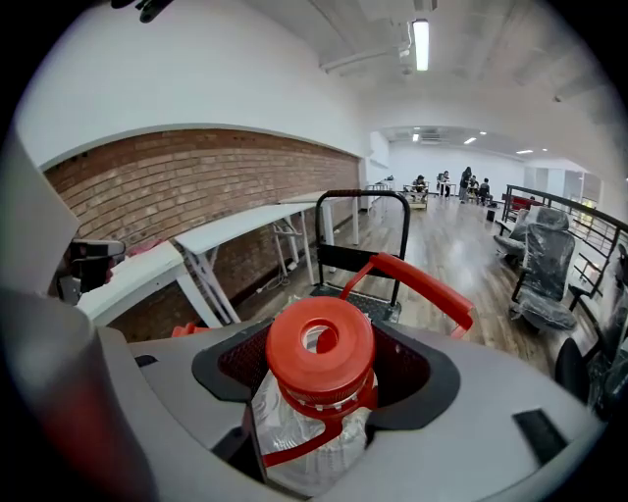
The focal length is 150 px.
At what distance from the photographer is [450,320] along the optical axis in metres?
0.790

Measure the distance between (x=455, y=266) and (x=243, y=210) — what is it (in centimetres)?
221.8

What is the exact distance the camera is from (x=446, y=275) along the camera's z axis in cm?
121.2

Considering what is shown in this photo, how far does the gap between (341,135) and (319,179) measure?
0.994 meters

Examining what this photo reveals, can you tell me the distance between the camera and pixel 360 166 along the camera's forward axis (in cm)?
333.2

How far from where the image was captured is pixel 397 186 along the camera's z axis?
15.979 feet

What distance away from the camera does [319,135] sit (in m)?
1.627

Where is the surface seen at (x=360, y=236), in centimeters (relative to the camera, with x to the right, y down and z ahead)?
(63.1, -20.4, 230.2)

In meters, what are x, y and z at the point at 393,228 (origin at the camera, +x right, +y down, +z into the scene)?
(1.315, -0.373, 2.495)

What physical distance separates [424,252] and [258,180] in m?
2.035

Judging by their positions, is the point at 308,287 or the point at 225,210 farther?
the point at 308,287

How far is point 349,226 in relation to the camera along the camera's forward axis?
2789mm

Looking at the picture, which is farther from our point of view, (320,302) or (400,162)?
(400,162)

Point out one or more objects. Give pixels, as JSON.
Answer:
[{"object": "cap", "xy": [320, 343]}]

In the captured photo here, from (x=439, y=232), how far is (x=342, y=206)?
72.10 inches

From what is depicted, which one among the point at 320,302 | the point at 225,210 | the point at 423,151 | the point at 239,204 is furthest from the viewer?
the point at 423,151

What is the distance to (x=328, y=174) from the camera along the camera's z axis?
2215mm

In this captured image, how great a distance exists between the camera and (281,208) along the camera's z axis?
100.1 centimetres
